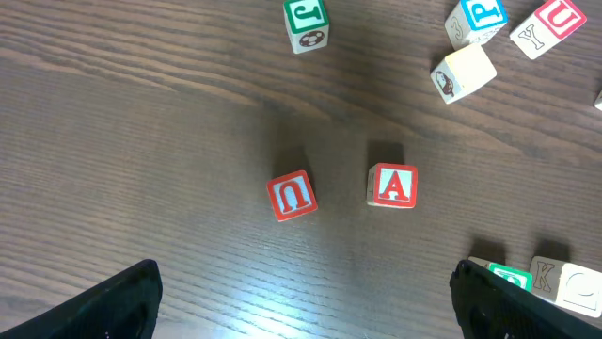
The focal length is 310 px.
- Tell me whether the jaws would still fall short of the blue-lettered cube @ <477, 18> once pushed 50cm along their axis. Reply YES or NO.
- NO
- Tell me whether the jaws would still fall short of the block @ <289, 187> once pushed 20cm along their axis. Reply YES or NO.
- NO
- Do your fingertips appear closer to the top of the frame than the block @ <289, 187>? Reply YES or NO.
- NO
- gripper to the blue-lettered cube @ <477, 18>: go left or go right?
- right
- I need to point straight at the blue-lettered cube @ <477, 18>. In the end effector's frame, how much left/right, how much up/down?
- right: 13.4cm and up: 7.4cm
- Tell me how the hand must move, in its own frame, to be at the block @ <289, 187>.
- left: 0.9cm, down: 3.5cm and forward: 12.0cm
